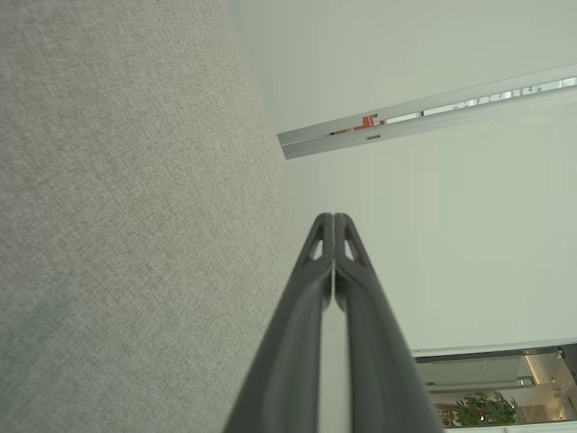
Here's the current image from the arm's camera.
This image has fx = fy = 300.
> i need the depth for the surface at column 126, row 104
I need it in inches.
7.2
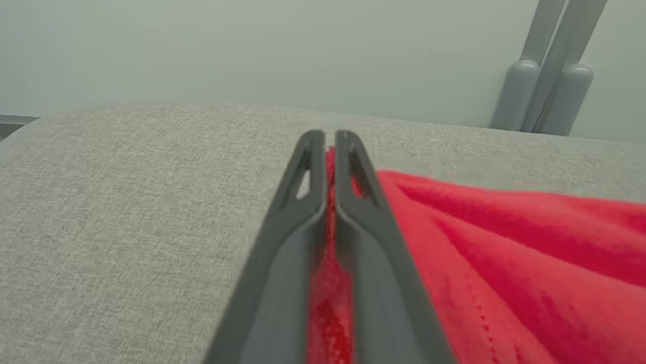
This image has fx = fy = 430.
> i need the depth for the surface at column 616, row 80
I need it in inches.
20.8
